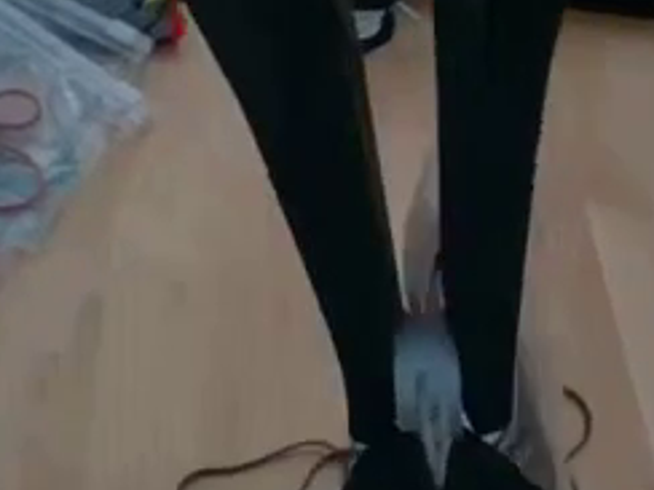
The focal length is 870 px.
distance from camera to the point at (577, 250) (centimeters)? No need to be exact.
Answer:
47 cm
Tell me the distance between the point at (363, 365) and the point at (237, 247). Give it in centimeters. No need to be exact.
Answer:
34 cm
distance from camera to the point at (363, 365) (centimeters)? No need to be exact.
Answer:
10 cm
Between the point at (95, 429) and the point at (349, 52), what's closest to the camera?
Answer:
the point at (349, 52)
